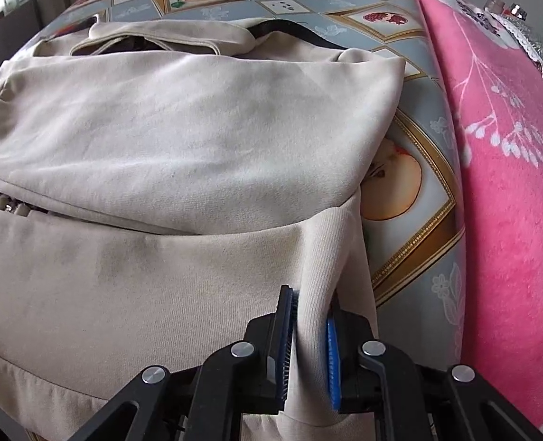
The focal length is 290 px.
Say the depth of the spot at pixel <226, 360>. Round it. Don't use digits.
Eight centimetres.

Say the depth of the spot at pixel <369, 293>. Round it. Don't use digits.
Thirteen centimetres.

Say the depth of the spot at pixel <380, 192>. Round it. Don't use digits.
Eighteen centimetres.

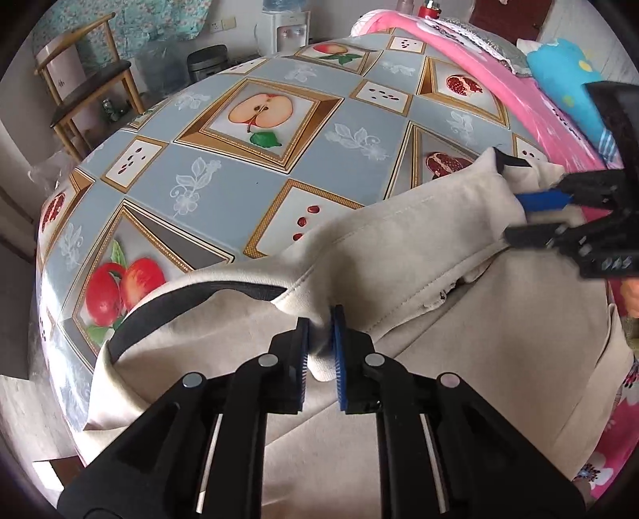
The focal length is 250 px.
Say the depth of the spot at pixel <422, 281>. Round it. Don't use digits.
Thirteen centimetres.

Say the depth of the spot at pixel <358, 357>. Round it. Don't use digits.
Eight centimetres.

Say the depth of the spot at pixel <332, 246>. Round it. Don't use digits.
Thirteen centimetres.

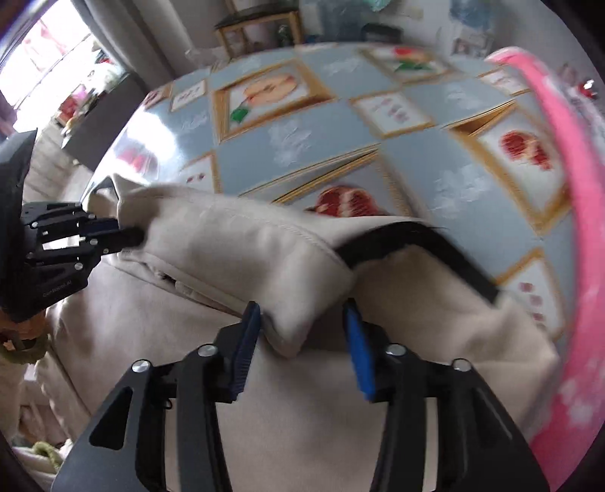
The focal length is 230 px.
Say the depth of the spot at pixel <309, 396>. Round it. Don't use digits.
Eleven centimetres.

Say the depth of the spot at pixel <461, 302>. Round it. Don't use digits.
Eleven centimetres.

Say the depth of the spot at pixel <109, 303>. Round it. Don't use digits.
Fifteen centimetres.

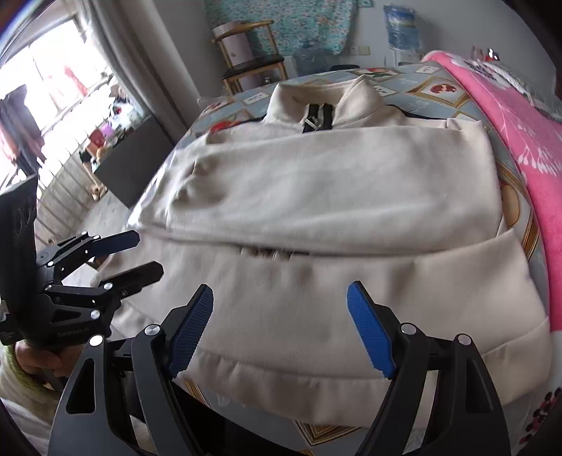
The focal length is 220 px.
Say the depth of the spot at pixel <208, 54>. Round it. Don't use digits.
One hundred thirty-six centimetres.

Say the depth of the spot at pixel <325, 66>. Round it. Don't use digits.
One hundred forty-seven centimetres.

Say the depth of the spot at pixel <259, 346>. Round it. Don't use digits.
Fourteen centimetres.

